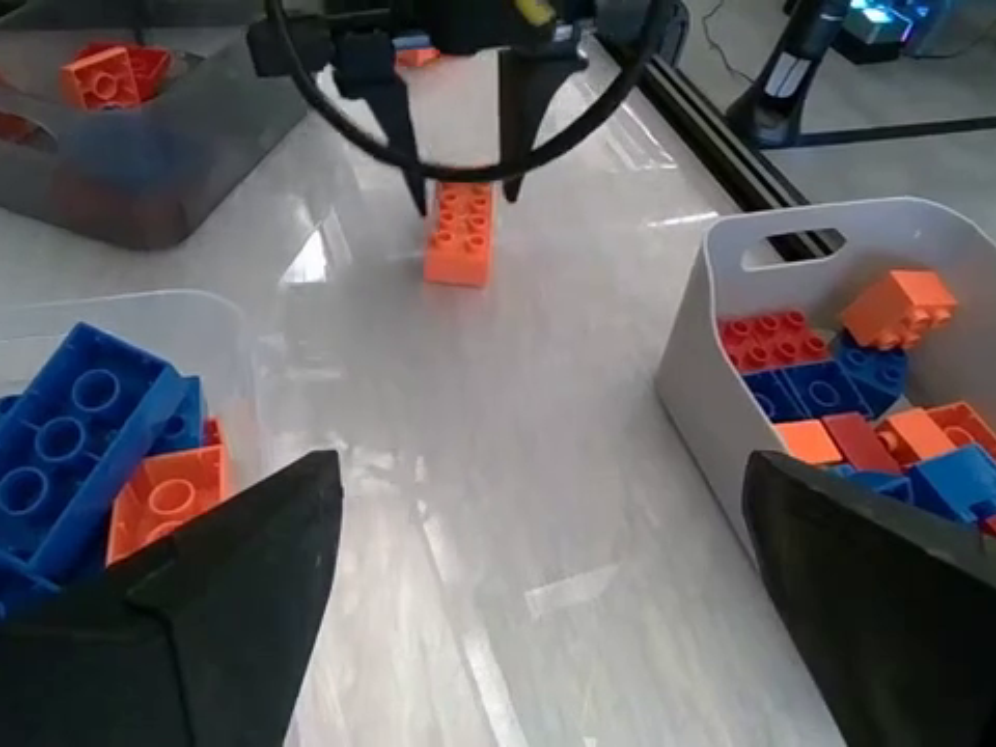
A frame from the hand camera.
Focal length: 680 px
[request] Which is farther from the fingertips of the gripper in this image, the red block seen at (858,443) or the blue block seen at (28,496)? Answer in JSON.
[reply] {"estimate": "red block"}
[request] Tell me whether the orange block seen at (457,266) needs to go down or up in the image to reach the red block seen at (858,443). Answer in JSON.
[reply] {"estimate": "down"}
[request] Would moving right or moving left take the gripper away from the orange block seen at (457,266)? Answer in JSON.
[reply] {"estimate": "right"}
[request] Would a 100 mm advance along the gripper axis leave the fingertips short of the level of the orange block seen at (457,266)? Answer in JSON.
[reply] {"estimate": true}
